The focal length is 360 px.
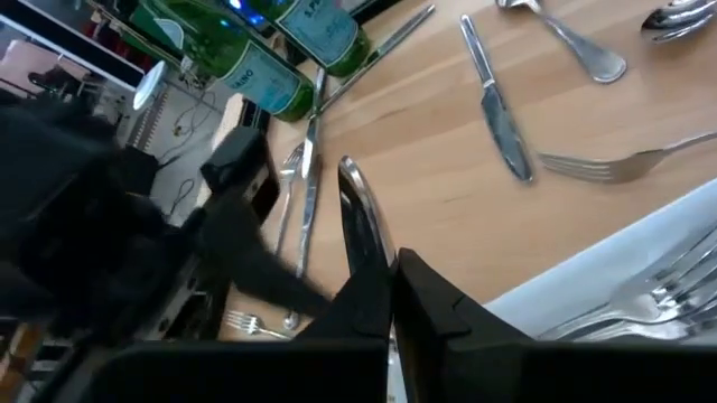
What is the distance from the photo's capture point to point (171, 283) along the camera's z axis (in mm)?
163

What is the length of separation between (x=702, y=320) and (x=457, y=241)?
15.5 centimetres

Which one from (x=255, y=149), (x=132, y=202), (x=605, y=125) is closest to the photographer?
(x=132, y=202)

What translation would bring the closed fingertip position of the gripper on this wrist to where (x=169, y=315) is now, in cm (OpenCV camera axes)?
(-9.3, 3.2, 5.1)

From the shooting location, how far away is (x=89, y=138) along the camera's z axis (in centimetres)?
12.7

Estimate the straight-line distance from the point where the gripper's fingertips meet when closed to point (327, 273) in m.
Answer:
0.294

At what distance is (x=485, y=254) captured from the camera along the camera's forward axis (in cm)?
28.6

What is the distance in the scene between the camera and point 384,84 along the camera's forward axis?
0.452 metres

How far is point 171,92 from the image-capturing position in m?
3.965

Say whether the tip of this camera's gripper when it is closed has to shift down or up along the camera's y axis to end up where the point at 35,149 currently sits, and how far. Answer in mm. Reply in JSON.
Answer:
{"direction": "up", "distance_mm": 35}

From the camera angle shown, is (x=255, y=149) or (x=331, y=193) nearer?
(x=255, y=149)

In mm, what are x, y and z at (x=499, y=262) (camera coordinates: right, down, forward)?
(108, 47, 276)

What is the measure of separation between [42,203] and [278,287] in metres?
0.086

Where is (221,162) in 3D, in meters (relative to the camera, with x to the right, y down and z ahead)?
(-0.067, -0.019, 0.181)

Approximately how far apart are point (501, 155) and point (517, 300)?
138 mm

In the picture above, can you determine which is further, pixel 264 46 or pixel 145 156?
pixel 145 156

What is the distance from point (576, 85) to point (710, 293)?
175 millimetres

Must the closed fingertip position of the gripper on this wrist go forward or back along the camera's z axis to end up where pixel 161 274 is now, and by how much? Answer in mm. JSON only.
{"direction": "forward", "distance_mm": 50}

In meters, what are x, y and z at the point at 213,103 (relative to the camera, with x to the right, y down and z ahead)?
(-1.333, -0.902, 3.381)

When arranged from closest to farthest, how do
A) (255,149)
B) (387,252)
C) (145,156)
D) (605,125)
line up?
(387,252)
(255,149)
(605,125)
(145,156)

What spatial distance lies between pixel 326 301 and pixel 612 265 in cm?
16.5

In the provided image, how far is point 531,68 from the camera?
0.320 m

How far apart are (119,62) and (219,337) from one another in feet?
9.549

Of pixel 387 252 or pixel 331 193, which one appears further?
pixel 331 193

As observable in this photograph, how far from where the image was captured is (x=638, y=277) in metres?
0.206

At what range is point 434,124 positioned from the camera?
0.373 metres

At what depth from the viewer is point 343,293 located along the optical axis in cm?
7.3
